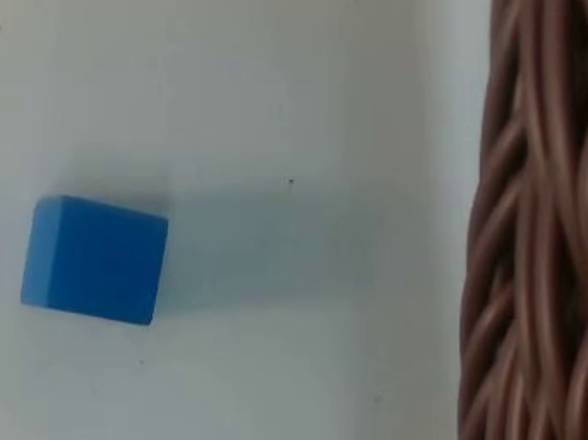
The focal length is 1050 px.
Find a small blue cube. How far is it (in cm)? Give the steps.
Position in the image: (93, 259)
Endpoints: (27, 246), (160, 270)
Size in the image = √((160 − 27)² + (270 − 246)²) = 135 px
Physical size ≈ 3.6 cm
Distance = focal length × physical size / size in the image = 1050 × 3.6 / 135 = 28.0 cm
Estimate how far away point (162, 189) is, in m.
0.30
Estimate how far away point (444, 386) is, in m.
0.34
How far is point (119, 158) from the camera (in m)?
0.30
